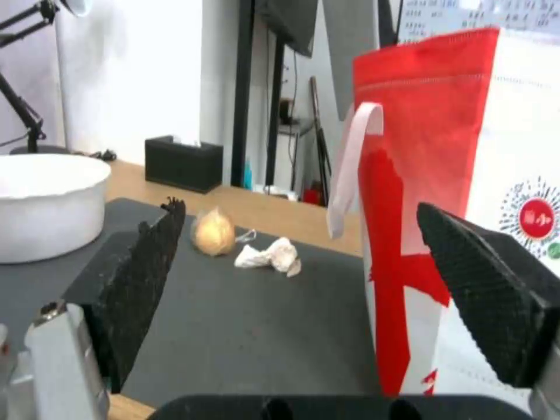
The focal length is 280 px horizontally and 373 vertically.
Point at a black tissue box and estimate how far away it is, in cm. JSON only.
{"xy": [179, 165], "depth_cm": 82.9}
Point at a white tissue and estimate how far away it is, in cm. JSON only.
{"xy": [280, 255], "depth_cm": 52.5}
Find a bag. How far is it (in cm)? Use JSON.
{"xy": [452, 130], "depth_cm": 22.7}
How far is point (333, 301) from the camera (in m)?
0.47
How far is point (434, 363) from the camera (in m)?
0.24
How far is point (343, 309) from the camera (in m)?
0.46
